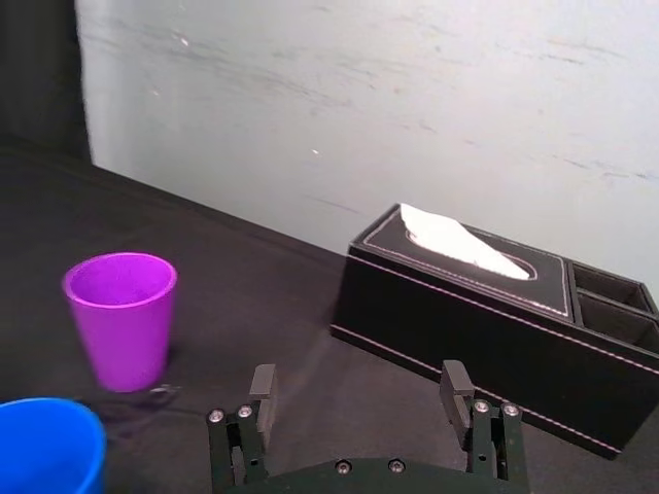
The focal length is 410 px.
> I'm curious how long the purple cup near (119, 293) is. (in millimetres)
95 mm
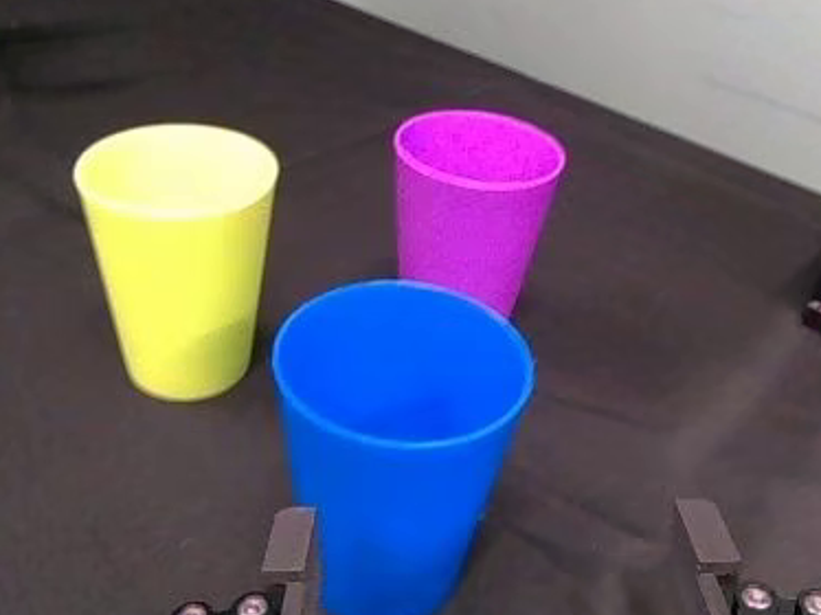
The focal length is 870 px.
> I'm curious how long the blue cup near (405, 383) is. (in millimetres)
90 mm
